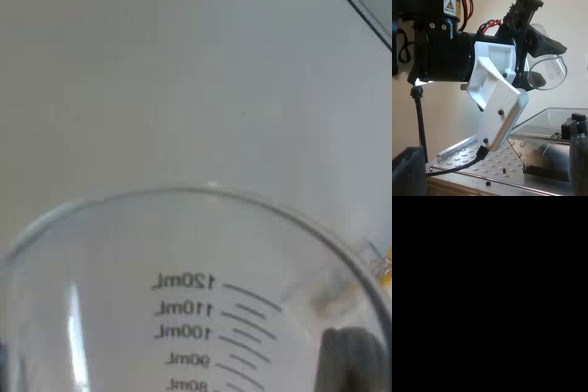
What's the camera depth reading for point (22,108)? (in millimetres) Number only.

907

what's the real distance point (340,134) to point (297,103)
(in millimetres) Number only.

61

Compute the depth of point (275,156) in camera coordinates. (in millimetres) Number only.

887

What depth does the camera see point (340,134) at? (in millimetres) Number only.

878

Depth reading at point (342,98)? (in millimetres) Number only.

879

Give me the range from the camera to point (198,107). (in millimetres) Number only.

898

I need the actual distance from point (275,156) to point (313,231), not the on-screen one. (in millimetres) Number only.

102

Checking: how far is point (313,231) from my camera right now? (in millimetres) Number only.

851

